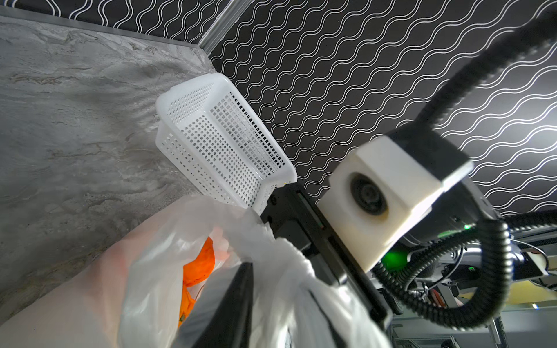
<question>How far into the scene is point (42,331), counting from the camera (mm)? Roughly is fine. Answer in a sentence.</question>
<answer>The picture puts point (42,331) at a depth of 196 mm.</answer>
<question>Estimate how far point (477,111) lies from point (92,171) in the physical scene. I need it in mm. Roughly is fine. Answer in a sentence.</question>
<answer>distance from point (92,171) to point (477,111) is roughly 836 mm</answer>
<question>Can you tell if point (289,45) is closer to the camera than point (48,329)? (yes/no)</question>
<answer>No</answer>
<question>Does point (477,111) lie farther from the camera than point (92,171)? (yes/no)</question>
<answer>Yes</answer>
<question>I'm checking: point (120,52) further than 300 mm from the camera? (yes/no)</question>
<answer>Yes</answer>
